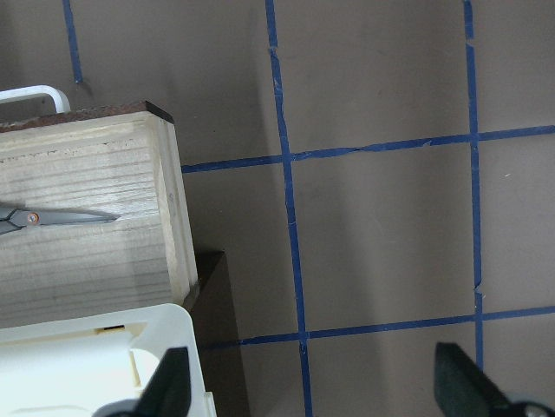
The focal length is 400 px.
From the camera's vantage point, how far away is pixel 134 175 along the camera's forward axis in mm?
398

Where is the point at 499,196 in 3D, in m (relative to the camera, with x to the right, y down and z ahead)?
(0.284, -0.015, 0.521)

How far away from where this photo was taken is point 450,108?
1.654 feet

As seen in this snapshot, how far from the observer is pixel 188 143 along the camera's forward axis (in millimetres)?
510

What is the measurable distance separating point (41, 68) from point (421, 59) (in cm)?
46.8

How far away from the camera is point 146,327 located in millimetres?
281

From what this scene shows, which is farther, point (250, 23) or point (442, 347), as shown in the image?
point (250, 23)

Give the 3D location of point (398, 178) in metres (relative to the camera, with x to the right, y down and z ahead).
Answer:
(0.153, -0.038, 0.517)

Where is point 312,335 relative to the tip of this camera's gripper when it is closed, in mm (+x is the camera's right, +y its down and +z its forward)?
(33, 115, 387)

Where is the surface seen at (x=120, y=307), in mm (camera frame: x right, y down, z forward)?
(-161, 100, 408)

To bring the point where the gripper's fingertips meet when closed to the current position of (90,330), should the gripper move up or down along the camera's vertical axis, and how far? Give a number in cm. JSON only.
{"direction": "down", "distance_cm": 3.1}

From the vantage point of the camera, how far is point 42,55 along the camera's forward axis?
493 mm

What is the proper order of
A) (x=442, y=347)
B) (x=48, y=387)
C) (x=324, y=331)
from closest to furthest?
(x=442, y=347), (x=48, y=387), (x=324, y=331)

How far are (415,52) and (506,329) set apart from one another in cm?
38.7

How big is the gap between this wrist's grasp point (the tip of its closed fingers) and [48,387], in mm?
202

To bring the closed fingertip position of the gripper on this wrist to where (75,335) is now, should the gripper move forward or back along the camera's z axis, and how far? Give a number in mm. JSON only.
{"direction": "forward", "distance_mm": 128}

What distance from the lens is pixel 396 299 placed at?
0.540 meters

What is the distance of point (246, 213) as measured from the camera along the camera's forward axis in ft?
1.714

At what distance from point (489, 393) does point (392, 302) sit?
0.446m

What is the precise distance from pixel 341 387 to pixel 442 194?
29.7 cm

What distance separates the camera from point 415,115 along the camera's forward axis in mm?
505

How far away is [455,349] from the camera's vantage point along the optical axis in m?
0.136

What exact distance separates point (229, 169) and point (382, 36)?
0.249m

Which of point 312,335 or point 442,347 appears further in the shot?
point 312,335

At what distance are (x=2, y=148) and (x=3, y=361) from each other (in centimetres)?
19.6

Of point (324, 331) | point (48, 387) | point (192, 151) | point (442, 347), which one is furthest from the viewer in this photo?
point (324, 331)

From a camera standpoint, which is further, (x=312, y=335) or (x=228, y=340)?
(x=312, y=335)
